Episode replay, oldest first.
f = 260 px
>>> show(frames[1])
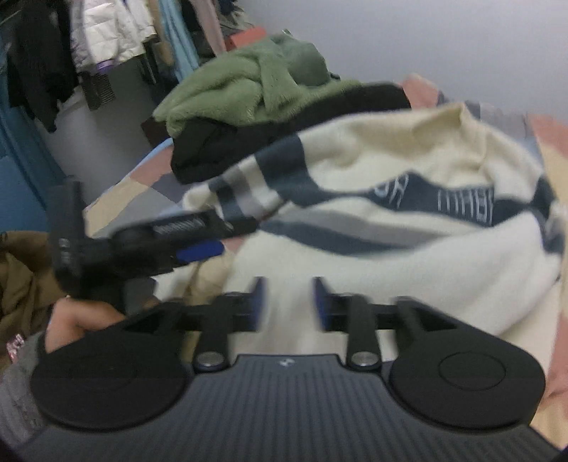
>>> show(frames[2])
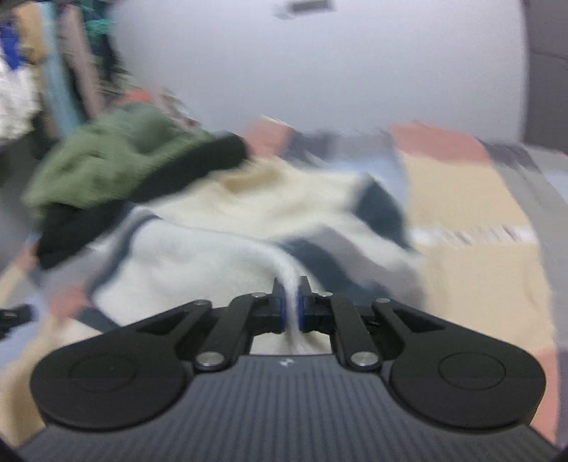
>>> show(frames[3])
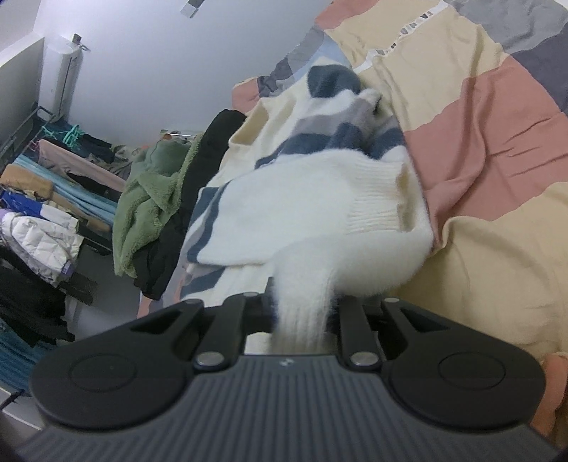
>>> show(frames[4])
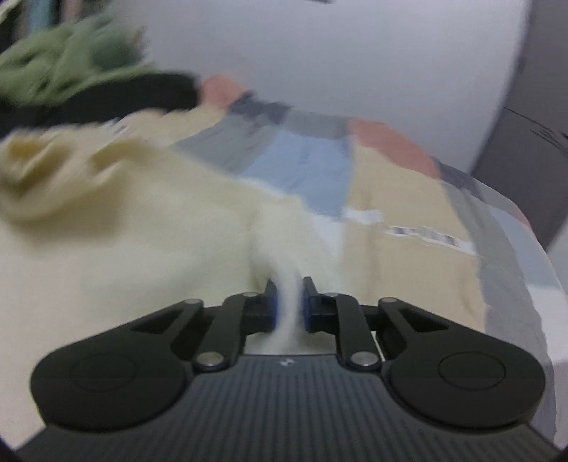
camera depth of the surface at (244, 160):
43.8 cm
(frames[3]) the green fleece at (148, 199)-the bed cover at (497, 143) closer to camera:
the bed cover
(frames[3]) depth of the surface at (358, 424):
3.6 cm
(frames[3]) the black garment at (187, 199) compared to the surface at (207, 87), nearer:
the black garment at (187, 199)
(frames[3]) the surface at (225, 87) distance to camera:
186.4 cm
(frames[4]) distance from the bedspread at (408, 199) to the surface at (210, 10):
187.2 cm
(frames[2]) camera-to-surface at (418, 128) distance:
60.0 cm
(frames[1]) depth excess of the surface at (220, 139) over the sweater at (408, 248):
31.4 cm
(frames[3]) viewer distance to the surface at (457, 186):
18.9 cm
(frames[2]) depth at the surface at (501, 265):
26.5 cm
